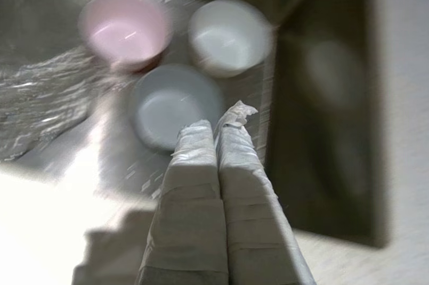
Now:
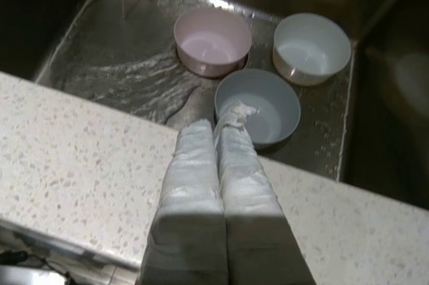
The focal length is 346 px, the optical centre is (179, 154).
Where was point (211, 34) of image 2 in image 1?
[125, 23]
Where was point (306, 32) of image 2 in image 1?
[224, 18]
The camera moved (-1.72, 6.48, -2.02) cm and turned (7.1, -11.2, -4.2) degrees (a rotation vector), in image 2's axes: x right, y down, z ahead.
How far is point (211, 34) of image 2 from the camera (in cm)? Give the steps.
Same point in image 1: (125, 23)
Lens distortion: small
Without the rotation = (125, 23) rotated by (-7.1, 11.2, 4.2) degrees = (202, 70)
Parallax in y = 70 - 34 = 36 px
Pixels from centre = 70 - 154 = -84 px
Depth = (focal length * move down - pixels from centre * move ahead) / parallax = (346 * 6.48 - (-84) * (-2.02)) / 36 = (2242.08 - 169.68) / 36 = 2072.4 / 36 = 57.6 cm
